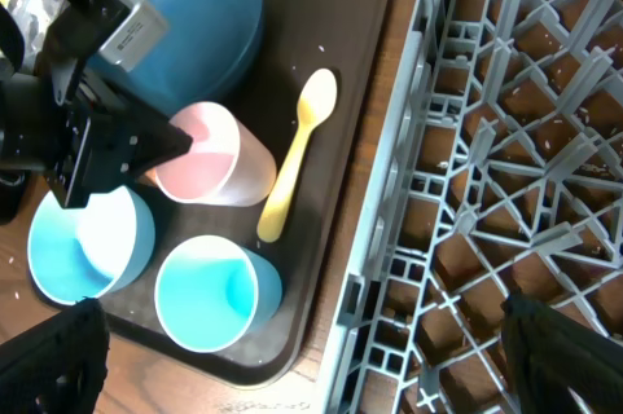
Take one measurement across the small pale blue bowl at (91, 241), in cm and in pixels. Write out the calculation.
Actual size ~ 11.7 cm
Edges: (27, 251), (153, 240)
Size in pixels = sqrt((153 - 27)**2 + (251 - 240)**2) = 126 px
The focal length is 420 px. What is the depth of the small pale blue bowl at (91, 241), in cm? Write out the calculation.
Depth = focal length * actual size / size in pixels = 420 * 11.7 / 126 = 39.0 cm
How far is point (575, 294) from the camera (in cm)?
27.4
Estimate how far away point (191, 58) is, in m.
0.440
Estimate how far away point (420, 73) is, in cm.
28.5
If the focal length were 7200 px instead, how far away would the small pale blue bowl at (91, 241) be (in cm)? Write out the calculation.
Depth = focal length * actual size / size in pixels = 7200 * 11.7 / 126 = 668.6 cm
